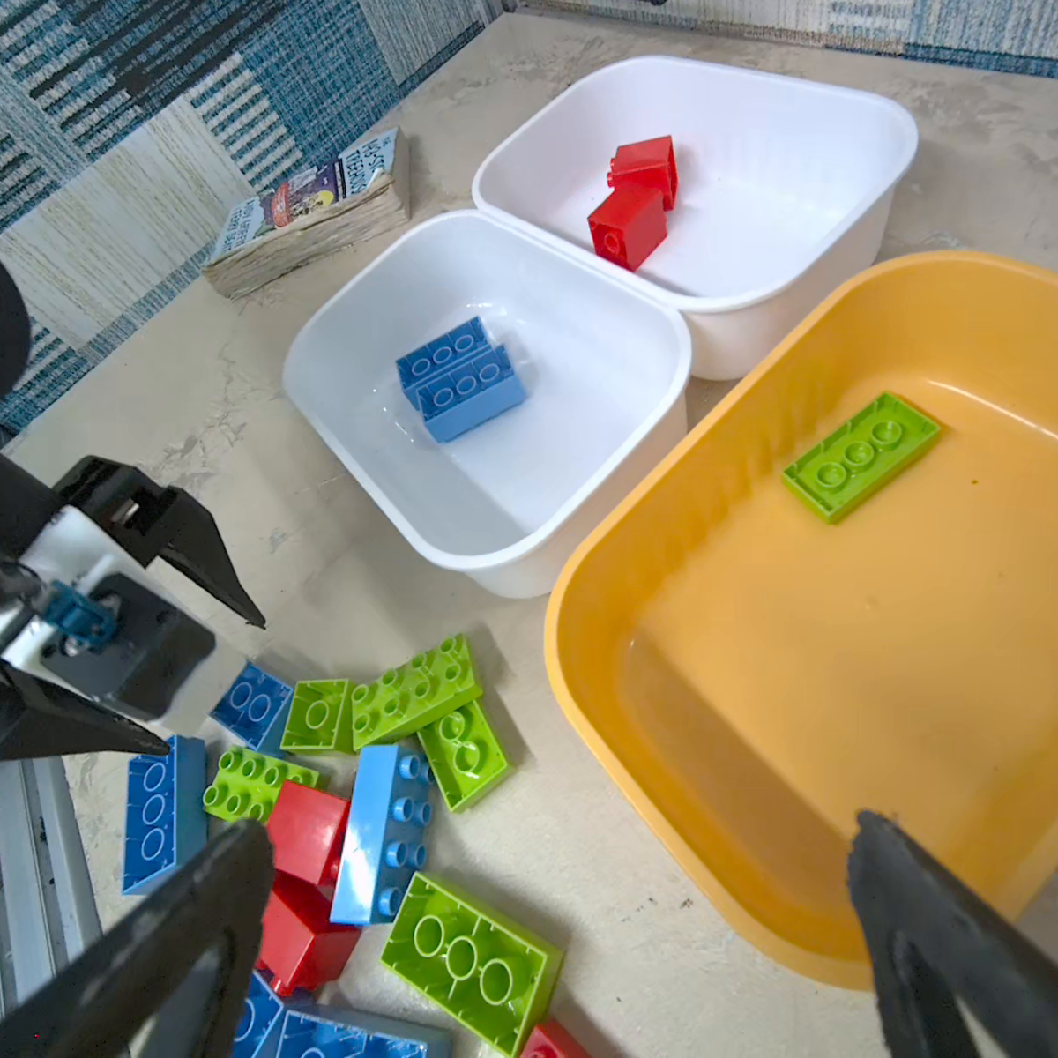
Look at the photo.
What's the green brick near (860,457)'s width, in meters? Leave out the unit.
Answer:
0.035
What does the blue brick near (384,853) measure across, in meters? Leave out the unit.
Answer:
0.033
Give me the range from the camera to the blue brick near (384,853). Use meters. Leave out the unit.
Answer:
0.244
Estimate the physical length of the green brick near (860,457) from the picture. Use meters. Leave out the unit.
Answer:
0.066
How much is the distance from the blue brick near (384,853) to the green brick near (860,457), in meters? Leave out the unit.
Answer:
0.266
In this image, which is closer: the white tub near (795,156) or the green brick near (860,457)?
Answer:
green brick
